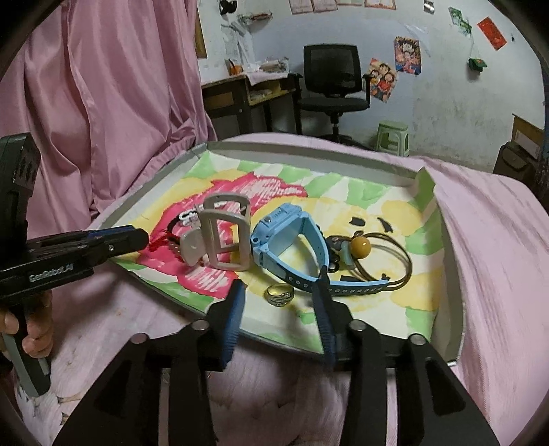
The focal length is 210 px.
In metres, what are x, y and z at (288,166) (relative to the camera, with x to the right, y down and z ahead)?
(0.018, -0.095, 0.302)

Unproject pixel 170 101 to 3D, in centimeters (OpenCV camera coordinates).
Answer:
(-44.0, -53.9, 67.2)

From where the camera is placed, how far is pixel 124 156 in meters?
0.567

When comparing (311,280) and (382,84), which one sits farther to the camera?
(382,84)

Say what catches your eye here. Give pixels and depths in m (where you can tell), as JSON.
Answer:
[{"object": "gold ring", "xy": [280, 294]}, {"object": "blue watch", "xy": [292, 240], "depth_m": 0.180}, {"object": "green stool", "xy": [393, 137], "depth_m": 1.400}, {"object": "pink curtain", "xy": [103, 103]}, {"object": "amber-bead hair band", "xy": [360, 245]}, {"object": "beige watch", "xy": [220, 240]}]

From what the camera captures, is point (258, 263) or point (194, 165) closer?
point (258, 263)

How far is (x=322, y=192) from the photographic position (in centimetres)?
25.2

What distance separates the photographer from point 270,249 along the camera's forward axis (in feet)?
0.513

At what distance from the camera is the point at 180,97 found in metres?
0.711

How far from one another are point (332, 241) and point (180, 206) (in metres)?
0.189

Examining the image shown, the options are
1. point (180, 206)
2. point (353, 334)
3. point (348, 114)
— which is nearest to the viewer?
point (353, 334)

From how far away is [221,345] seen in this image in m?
0.070

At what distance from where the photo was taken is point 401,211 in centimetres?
21.6

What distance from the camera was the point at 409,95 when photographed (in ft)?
4.285

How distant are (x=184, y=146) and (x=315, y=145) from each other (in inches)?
24.92

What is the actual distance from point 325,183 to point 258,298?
17.7cm

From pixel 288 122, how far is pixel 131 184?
1.669 metres

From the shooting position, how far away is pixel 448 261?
13.4 cm
